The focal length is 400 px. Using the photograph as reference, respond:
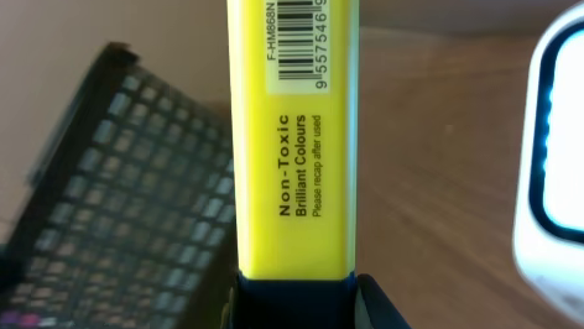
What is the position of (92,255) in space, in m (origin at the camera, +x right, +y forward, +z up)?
(-0.259, 0.532, -0.118)

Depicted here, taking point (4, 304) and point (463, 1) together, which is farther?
point (4, 304)

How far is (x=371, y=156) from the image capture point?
16.19 inches

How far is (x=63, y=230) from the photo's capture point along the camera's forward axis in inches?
19.99

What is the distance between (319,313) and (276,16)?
0.195 feet

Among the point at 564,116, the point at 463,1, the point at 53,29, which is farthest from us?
the point at 53,29

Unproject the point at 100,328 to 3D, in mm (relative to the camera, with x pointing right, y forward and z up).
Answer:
(-264, 569, -226)

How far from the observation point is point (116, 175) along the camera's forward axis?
509mm

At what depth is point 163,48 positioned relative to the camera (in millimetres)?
791

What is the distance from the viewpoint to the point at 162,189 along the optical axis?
0.535 meters

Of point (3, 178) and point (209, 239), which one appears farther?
point (3, 178)

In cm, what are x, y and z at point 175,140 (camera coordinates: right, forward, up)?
(-15.0, 52.2, 3.1)

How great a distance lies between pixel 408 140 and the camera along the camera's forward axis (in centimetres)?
36.8

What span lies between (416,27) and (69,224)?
0.476 meters

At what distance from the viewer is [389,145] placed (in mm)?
392

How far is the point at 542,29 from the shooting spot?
279mm

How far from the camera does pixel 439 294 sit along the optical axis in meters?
0.263

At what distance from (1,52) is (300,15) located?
0.851 metres

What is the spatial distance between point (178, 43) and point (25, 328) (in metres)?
0.537

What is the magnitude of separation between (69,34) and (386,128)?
64.2cm

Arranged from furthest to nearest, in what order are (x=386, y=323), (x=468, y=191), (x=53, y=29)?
(x=53, y=29), (x=468, y=191), (x=386, y=323)

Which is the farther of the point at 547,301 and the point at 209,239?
the point at 209,239

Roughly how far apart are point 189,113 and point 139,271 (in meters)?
0.229
